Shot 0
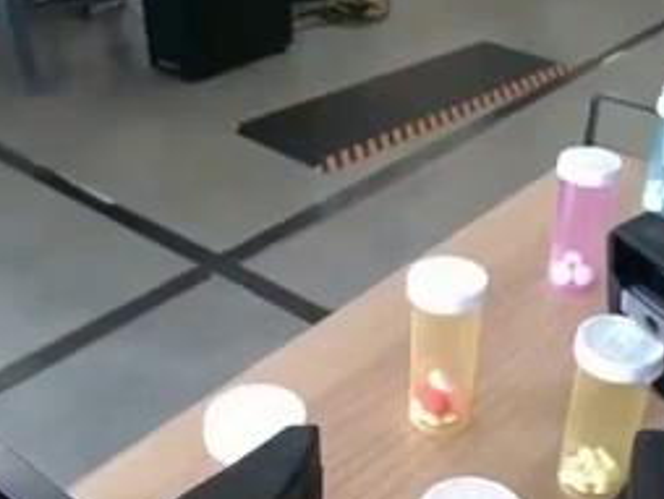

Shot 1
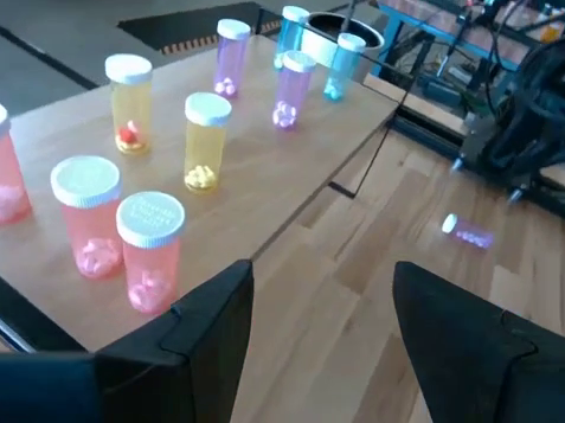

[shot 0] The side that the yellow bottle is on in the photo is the right.
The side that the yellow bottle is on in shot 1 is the left.
